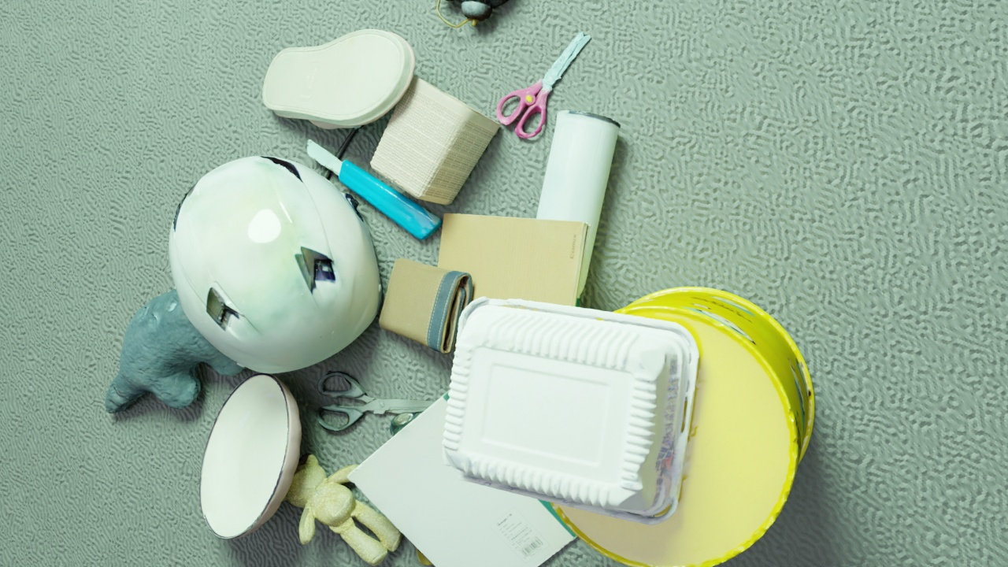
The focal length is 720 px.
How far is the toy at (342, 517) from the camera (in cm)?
83.6
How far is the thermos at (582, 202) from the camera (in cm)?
75.0
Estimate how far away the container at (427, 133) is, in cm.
79.6
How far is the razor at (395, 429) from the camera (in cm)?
79.8
